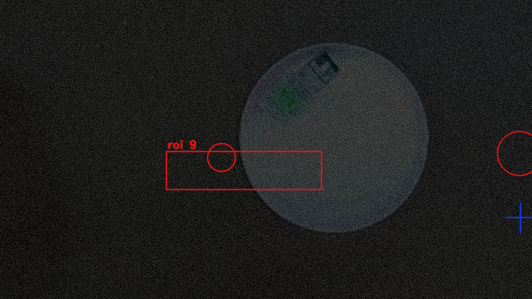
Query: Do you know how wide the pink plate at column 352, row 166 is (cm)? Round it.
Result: 19 centimeters
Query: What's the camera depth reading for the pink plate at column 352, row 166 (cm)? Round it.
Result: 62 centimeters
